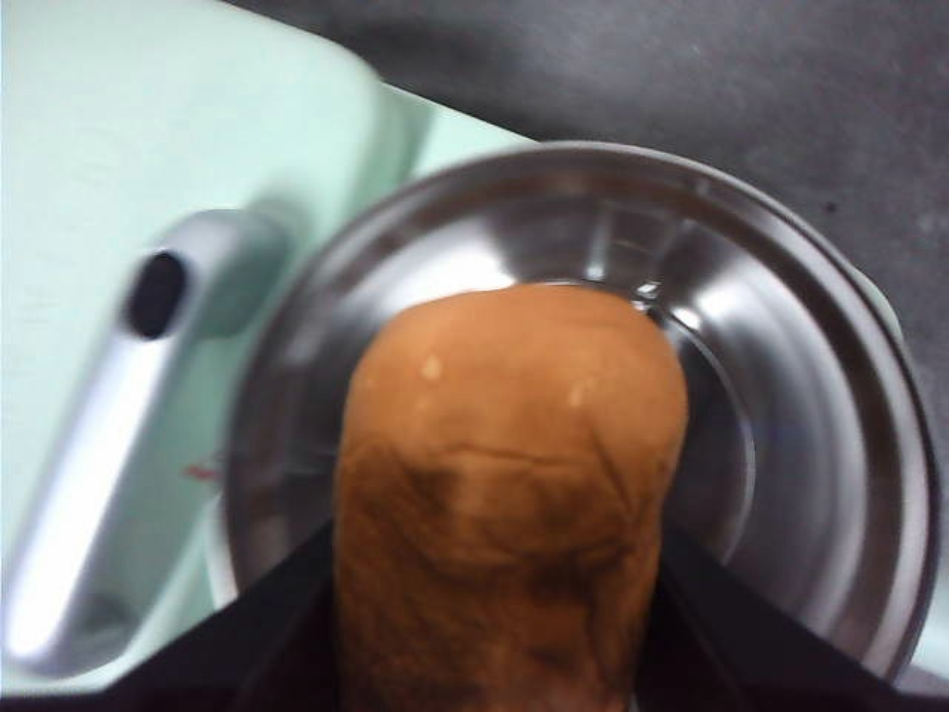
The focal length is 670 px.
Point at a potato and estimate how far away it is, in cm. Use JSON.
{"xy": [512, 490], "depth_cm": 7.5}
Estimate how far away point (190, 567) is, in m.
0.212
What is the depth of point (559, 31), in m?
0.284
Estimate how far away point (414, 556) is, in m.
0.077
